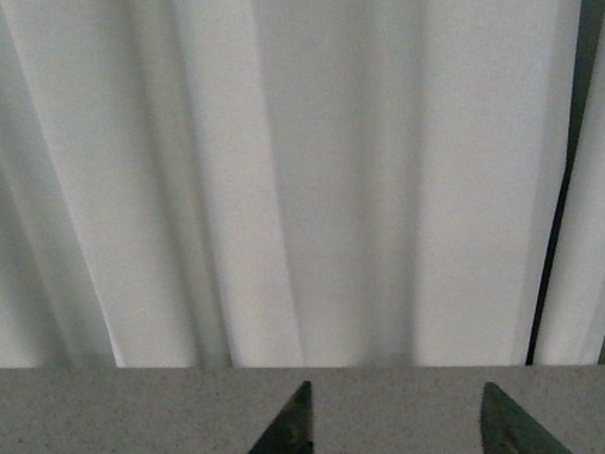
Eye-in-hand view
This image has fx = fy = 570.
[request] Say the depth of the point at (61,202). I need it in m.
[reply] 0.505
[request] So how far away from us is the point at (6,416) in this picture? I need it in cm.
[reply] 55.3
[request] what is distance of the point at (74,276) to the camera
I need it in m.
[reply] 0.609
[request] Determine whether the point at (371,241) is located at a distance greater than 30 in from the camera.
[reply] No.
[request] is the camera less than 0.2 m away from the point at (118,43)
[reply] No.
